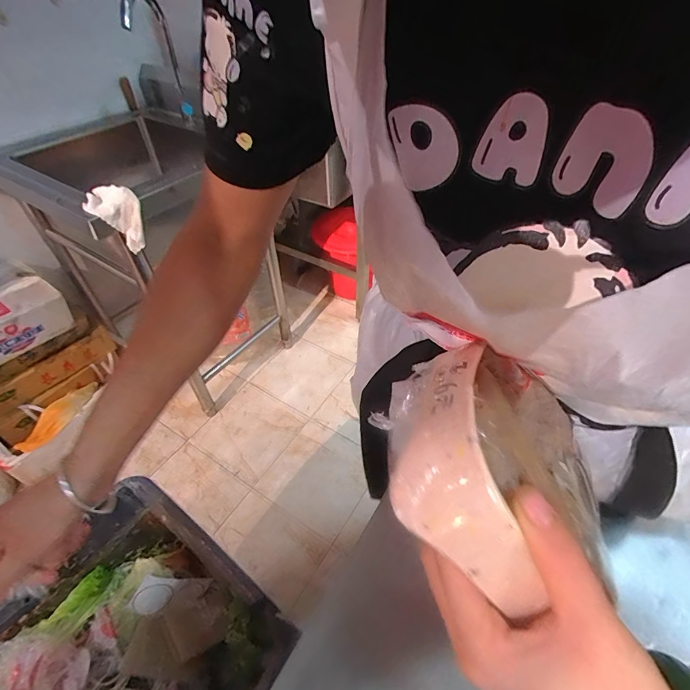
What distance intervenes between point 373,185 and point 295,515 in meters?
1.10

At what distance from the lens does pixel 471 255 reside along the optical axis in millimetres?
181

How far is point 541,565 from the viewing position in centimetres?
14.9

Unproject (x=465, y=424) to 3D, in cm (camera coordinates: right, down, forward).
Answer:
(5.5, 3.6, 17.5)

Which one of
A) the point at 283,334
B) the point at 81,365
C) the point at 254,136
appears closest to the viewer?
the point at 254,136

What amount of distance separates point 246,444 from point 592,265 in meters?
1.22

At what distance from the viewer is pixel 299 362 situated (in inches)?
59.37

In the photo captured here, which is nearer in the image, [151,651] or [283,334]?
[151,651]

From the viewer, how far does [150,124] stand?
119.8cm

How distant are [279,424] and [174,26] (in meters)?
1.28

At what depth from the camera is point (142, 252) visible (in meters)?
0.84

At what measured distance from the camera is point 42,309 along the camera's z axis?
100.5 centimetres

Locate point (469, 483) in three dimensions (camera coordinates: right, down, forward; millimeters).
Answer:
(52, 58, 161)

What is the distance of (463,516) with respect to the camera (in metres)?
0.16

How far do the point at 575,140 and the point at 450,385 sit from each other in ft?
0.41

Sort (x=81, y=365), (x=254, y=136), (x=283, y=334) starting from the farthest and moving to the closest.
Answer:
(x=283, y=334)
(x=81, y=365)
(x=254, y=136)

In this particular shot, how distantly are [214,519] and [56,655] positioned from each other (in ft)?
1.97

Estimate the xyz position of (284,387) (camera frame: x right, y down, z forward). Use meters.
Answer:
(-0.224, 0.156, 1.421)

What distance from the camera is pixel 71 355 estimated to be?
116.1 centimetres

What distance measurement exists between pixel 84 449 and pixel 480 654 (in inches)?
11.25

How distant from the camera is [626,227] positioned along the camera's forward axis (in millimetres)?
139

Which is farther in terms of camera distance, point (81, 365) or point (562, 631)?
point (81, 365)

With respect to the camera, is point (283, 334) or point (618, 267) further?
point (283, 334)
